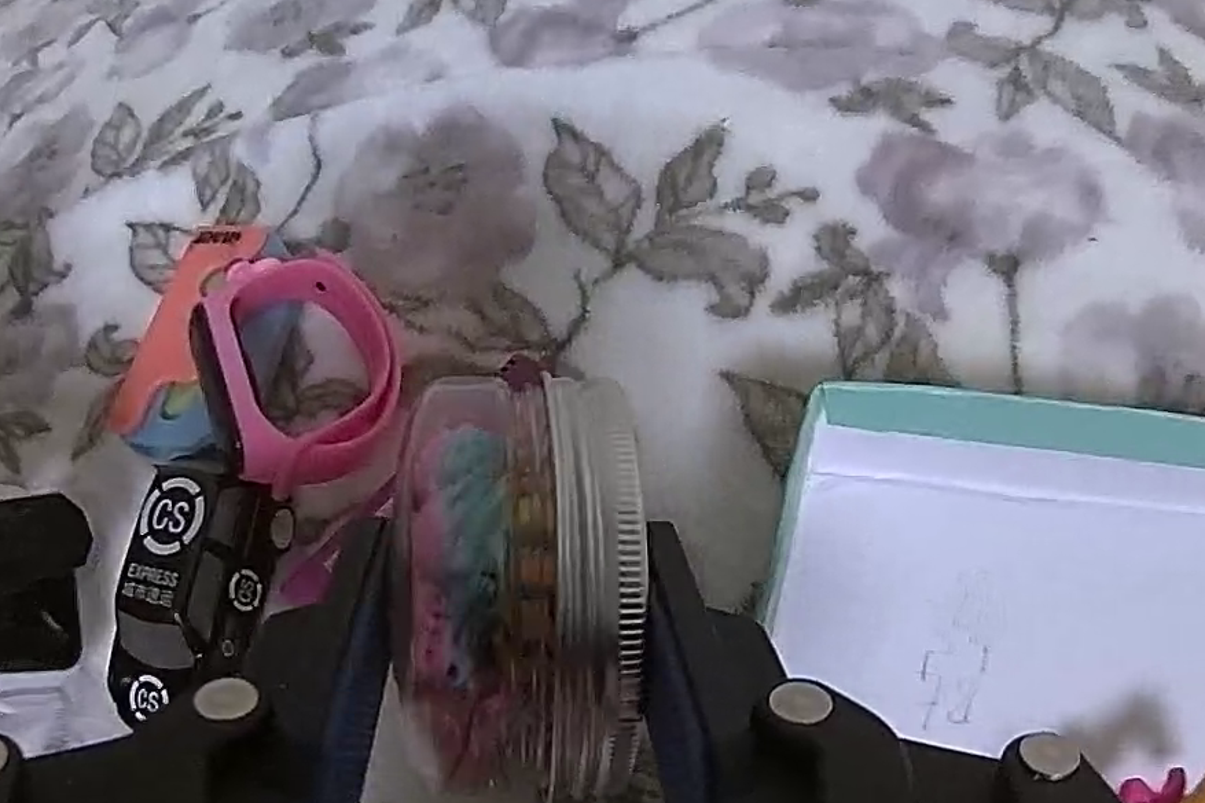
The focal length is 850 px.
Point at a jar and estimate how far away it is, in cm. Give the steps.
Location: (521, 519)
Opposite edges: (390, 575), (646, 587)
Apparent size = √((646 - 390)² + (587 - 575)²) = 256 px
Real size ≈ 3.0 cm
Distance = focal length · real size / apparent size = 850 · 3.0 / 256 = 10.0 cm
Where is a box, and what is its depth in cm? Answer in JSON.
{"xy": [1154, 587], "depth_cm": 13.2}
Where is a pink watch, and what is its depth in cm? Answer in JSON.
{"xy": [345, 444], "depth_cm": 18.7}
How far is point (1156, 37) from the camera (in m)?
0.212
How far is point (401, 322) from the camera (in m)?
0.226
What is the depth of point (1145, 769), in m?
0.113
